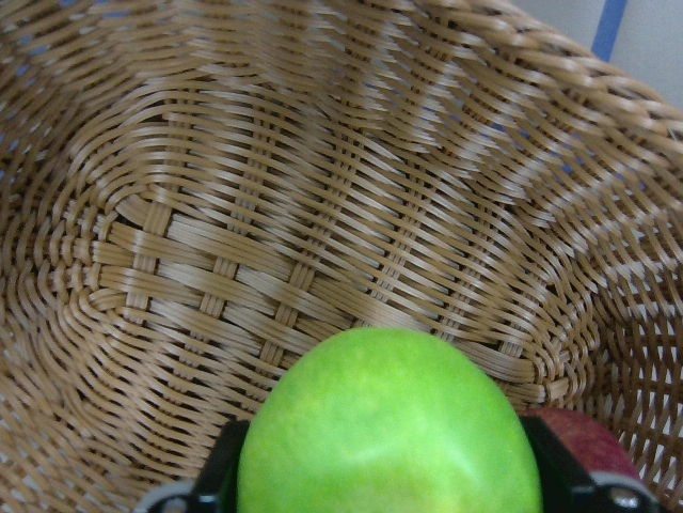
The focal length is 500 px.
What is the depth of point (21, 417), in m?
0.194
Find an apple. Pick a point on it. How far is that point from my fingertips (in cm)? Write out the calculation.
Where the fingertips would meet: pixel (380, 435), depth ≈ 16.0 cm
Apple: pixel (385, 422), depth ≈ 11.6 cm
Forward = object depth − fingertip depth = 11.6 − 16.0 = -4.4 cm
Right of the fingertips ≈ -0.2 cm
Down from the fingertips ≈ -1.9 cm
Straight-line distance = √(forward² + right² + down²) = √((-4.4)² + (-0.2)² + (-1.9)²) = 4.8 cm
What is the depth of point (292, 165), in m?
0.209
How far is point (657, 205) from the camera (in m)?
0.188
